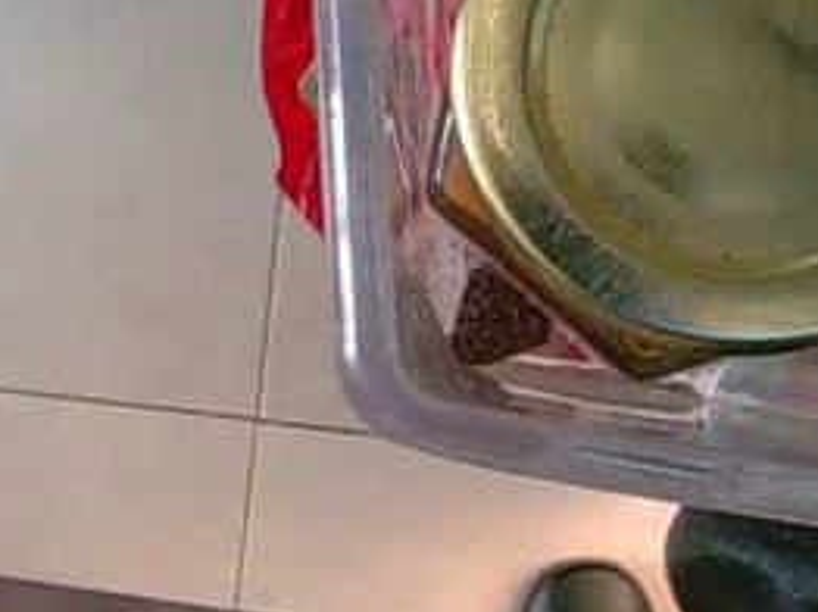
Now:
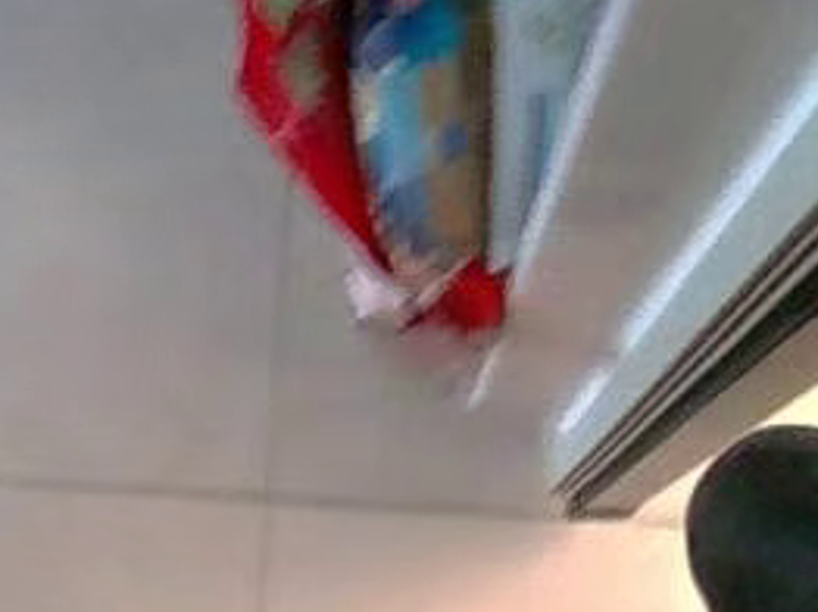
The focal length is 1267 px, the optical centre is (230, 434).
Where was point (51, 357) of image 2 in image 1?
[32, 251]
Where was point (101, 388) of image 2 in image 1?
[84, 288]
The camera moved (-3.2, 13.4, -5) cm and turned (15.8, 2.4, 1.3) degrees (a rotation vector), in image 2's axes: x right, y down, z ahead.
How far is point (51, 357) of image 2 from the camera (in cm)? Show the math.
Same point in image 1: (32, 251)
Lens distortion: small
Without the rotation = (32, 251) rotated by (-15.8, -2.4, -1.3) degrees = (-23, 608)
Parallax in y = 608 - 357 = 251 px
Pixels from centre = 608 - 434 = 174 px
Depth = (focal length * move down - pixels from centre * move ahead) / parallax = (1267 * 13.4 - 174 * (-5)) / 251 = (16977.8 - (-870)) / 251 = 17847.8 / 251 = 71.1 cm
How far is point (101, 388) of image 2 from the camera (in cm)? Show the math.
Same point in image 1: (84, 288)
Lens distortion: small
Without the rotation = (84, 288) rotated by (-15.8, -2.4, -1.3) degrees = (29, 644)
Parallax in y = 644 - 388 = 256 px
Pixels from centre = 644 - 434 = 210 px
Depth = (focal length * move down - pixels from centre * move ahead) / parallax = (1267 * 13.4 - 210 * (-5)) / 256 = (16977.8 - (-1050)) / 256 = 18027.8 / 256 = 70.4 cm
